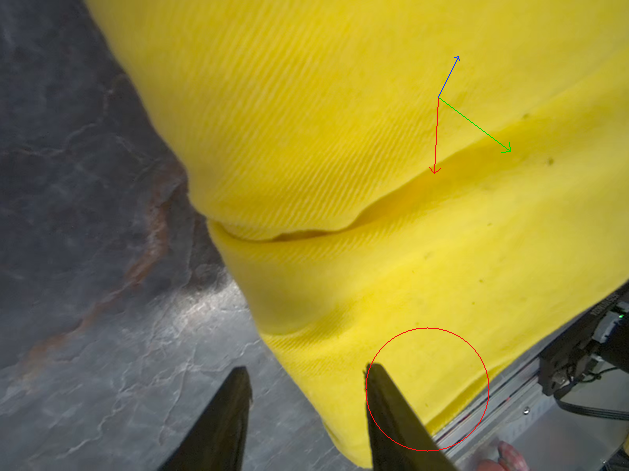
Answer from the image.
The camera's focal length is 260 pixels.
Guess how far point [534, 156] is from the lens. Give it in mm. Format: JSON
{"result_mm": 104}
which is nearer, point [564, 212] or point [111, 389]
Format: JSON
{"result": "point [111, 389]"}
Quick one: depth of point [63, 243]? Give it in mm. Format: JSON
{"result_mm": 90}
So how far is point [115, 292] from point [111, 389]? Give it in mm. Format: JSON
{"result_mm": 46}
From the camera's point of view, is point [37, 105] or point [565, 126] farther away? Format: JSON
{"result": "point [565, 126]"}
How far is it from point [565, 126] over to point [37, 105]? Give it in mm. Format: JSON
{"result_mm": 189}
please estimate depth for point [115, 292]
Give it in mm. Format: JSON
{"result_mm": 102}
